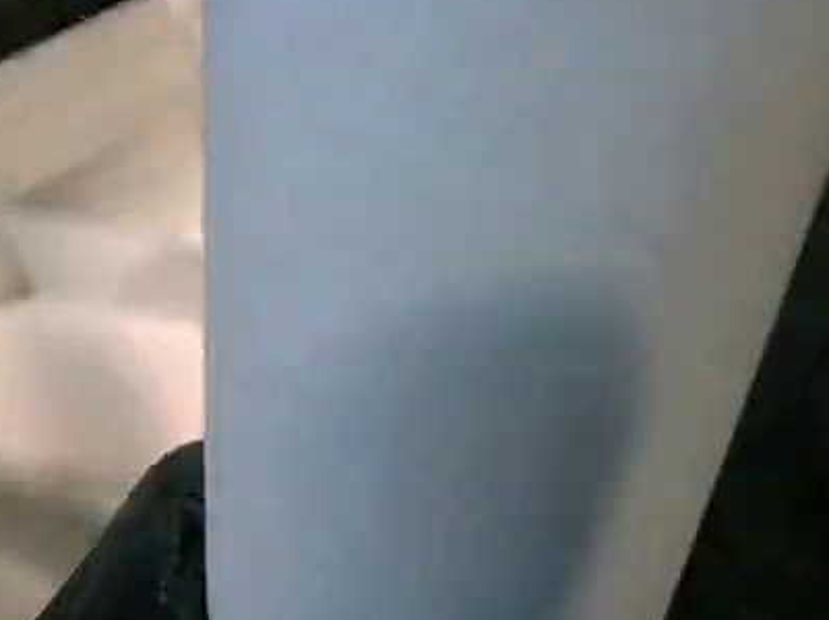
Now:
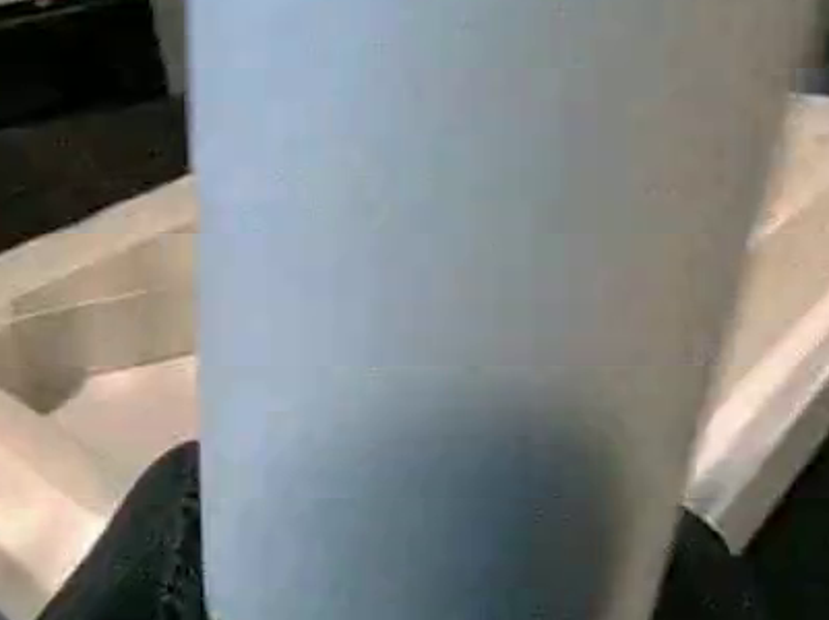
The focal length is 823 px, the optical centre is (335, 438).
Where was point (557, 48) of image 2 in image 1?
out of view
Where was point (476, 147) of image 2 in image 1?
out of view
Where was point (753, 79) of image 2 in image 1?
moved
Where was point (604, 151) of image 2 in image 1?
out of view
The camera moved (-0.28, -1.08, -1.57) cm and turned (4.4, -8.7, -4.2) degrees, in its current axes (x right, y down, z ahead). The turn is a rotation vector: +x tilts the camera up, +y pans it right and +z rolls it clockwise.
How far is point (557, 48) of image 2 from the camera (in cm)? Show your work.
In image 1: out of view, so can't triangulate
Depth by eye ≈ 4.4 cm
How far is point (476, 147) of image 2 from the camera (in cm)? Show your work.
In image 1: out of view, so can't triangulate
Depth by eye ≈ 4.6 cm
